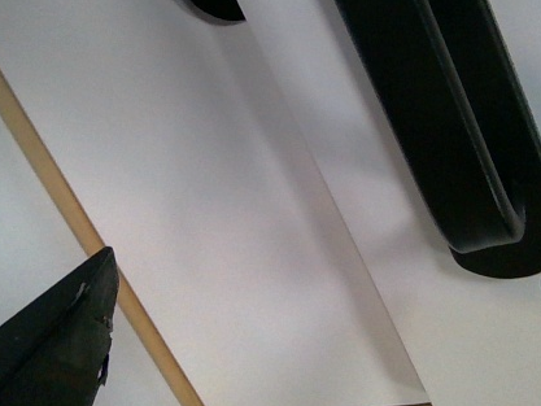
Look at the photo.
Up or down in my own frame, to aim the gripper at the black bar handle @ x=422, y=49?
Up.

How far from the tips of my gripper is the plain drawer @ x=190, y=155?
Roughly 7.9 cm.

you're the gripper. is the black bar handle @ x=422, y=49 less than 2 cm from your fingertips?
No.

